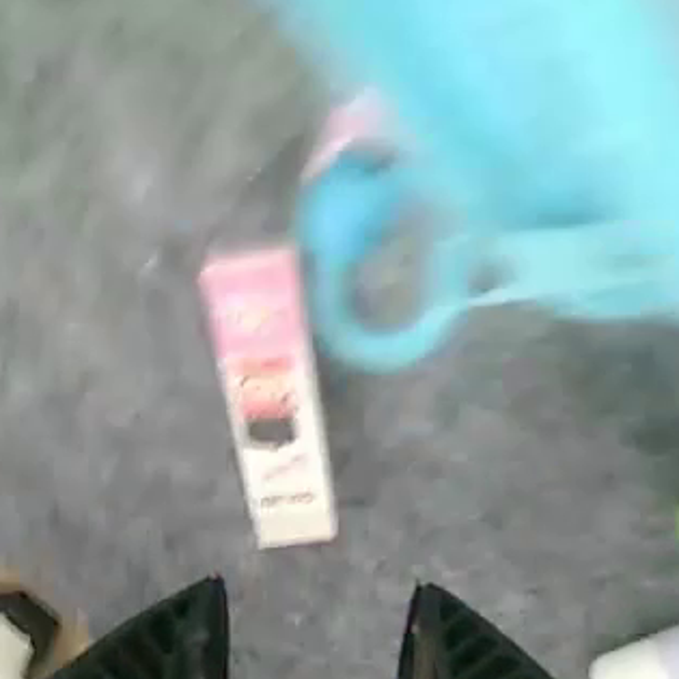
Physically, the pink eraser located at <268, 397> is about 60 millimetres in length.
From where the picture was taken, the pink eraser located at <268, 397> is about 180 millimetres away.
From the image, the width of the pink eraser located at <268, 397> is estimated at 17 millimetres.
